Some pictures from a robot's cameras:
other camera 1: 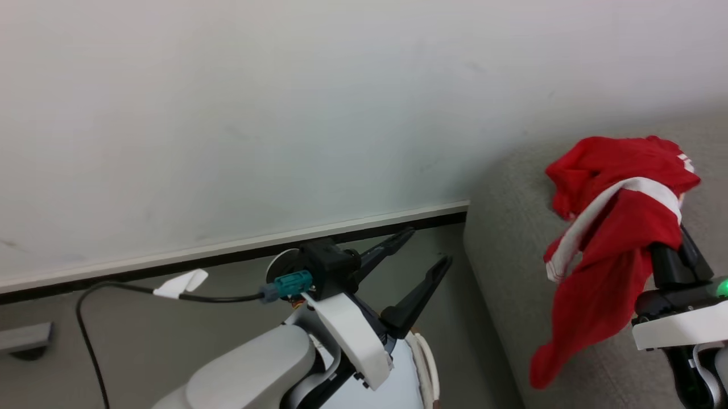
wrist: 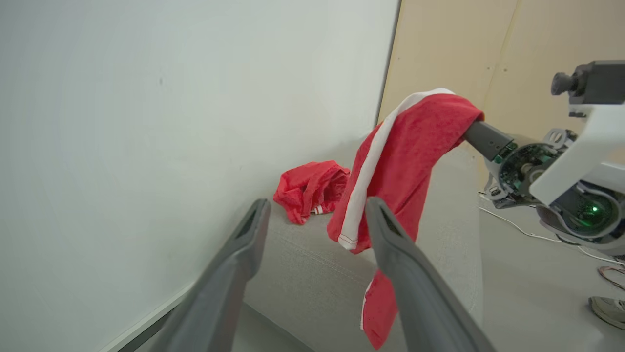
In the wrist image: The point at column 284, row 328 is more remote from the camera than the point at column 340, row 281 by 4.6 inches.
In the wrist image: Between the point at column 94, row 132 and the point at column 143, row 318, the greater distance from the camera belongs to the point at column 143, row 318.
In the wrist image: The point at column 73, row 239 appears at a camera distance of 16.0 inches.
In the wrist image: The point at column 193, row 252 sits 25.8 inches from the camera.
